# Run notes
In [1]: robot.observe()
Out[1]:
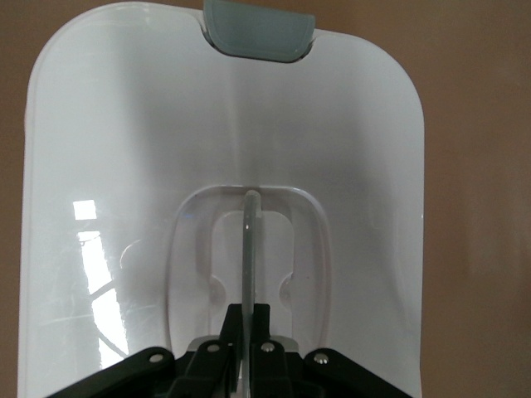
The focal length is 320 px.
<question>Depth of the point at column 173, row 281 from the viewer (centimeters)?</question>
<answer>The point at column 173, row 281 sits about 19.0 centimeters away.</answer>
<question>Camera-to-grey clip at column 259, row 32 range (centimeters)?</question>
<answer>18.3 centimeters from the camera.</answer>
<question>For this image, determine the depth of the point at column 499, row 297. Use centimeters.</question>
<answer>43.8 centimeters.</answer>
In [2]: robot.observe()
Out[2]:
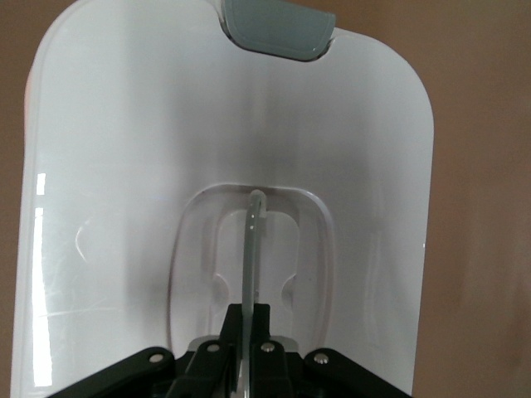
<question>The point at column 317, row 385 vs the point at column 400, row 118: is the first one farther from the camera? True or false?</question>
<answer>false</answer>
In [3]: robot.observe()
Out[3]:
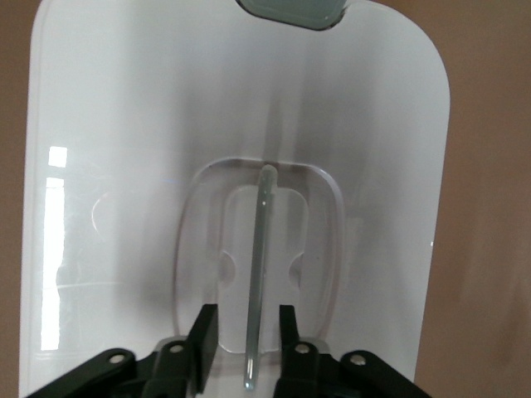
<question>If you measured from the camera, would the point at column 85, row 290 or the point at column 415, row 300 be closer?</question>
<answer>the point at column 85, row 290</answer>
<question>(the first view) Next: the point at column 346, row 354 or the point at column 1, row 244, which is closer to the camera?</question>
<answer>Should be the point at column 346, row 354.</answer>
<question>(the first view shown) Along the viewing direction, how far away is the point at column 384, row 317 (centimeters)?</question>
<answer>About 20.8 centimeters.</answer>
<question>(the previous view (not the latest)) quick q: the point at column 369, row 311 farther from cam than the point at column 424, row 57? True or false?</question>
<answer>false</answer>
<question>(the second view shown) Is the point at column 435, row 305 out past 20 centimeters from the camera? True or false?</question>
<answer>true</answer>
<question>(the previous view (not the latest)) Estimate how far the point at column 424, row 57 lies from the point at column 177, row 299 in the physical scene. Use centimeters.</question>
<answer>Estimated: 37.9 centimeters.</answer>
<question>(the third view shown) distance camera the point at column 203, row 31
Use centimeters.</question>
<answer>Roughly 17.0 centimeters from the viewpoint.</answer>
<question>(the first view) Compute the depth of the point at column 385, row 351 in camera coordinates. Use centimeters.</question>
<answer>Somewhere near 20.7 centimeters.</answer>
